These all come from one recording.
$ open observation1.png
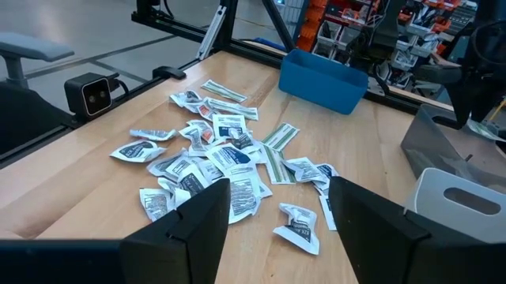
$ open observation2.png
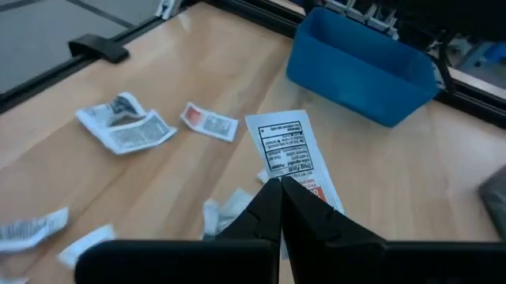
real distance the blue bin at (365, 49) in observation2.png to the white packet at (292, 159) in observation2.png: 34.6 centimetres
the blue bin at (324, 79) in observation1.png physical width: 17.8 centimetres
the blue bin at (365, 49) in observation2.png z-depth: 39.3 centimetres
